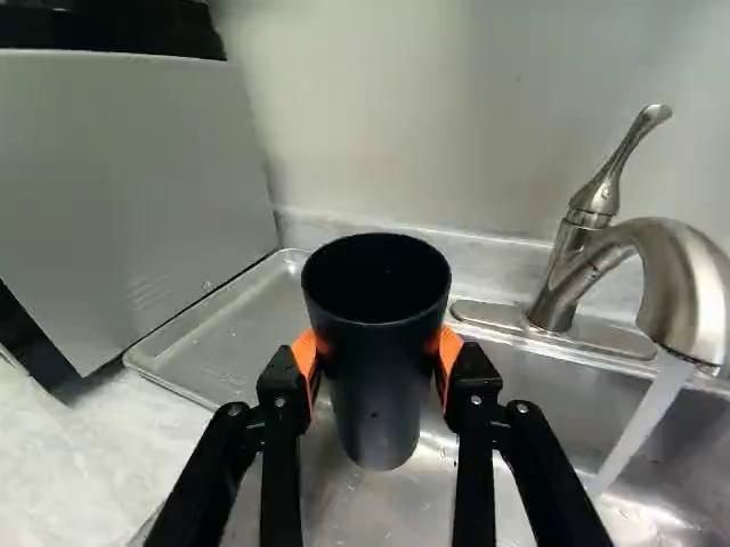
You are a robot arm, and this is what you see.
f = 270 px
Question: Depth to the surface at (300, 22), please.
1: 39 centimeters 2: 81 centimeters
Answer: 1

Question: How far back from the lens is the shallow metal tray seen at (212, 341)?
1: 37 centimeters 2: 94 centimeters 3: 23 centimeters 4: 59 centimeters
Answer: 1

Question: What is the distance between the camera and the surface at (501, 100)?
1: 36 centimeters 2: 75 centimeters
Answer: 1

